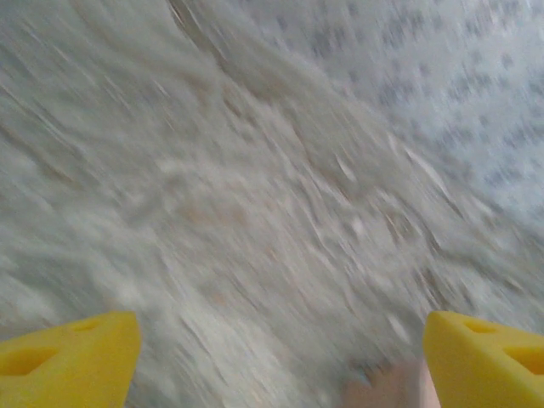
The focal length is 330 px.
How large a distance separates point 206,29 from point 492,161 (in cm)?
44.0

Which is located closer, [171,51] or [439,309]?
[171,51]

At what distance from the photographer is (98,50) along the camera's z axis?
11.35 inches

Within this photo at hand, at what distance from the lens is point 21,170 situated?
226 millimetres

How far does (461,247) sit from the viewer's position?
0.449 metres

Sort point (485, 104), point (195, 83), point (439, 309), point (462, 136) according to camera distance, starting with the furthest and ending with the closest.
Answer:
point (462, 136) → point (485, 104) → point (439, 309) → point (195, 83)

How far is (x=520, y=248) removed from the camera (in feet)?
1.746

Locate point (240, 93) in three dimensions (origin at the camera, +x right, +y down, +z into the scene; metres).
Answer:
(-0.038, -0.118, 0.352)

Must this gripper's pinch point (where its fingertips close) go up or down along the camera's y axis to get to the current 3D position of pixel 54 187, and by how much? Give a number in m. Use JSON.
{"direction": "up", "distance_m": 0.047}

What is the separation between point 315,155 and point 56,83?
249mm

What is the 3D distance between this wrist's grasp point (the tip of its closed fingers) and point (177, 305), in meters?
0.172

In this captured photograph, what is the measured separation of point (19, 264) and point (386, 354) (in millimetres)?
311

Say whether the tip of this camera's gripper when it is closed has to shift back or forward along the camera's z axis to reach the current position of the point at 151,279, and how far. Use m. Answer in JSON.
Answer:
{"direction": "forward", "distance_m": 0.149}

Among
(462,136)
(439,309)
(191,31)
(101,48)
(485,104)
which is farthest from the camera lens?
(462,136)

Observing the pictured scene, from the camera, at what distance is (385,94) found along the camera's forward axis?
0.453 meters

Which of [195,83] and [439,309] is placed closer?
[195,83]

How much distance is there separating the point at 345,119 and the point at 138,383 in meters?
0.357

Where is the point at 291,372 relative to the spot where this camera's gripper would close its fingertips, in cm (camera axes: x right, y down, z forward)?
(1.1, 10.1, 17.5)

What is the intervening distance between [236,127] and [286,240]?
4.83 inches

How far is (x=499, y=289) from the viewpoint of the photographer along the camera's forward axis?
45.8cm

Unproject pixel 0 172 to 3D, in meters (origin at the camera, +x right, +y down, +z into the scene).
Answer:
(-0.183, -0.021, 0.219)

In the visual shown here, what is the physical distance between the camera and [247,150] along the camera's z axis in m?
0.329

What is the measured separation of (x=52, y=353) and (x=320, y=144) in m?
0.345

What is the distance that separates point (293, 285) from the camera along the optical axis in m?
0.299

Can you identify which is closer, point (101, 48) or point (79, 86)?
point (79, 86)

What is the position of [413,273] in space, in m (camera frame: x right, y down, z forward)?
(0.158, 0.079, 0.383)

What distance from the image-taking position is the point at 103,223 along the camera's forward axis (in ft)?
0.785
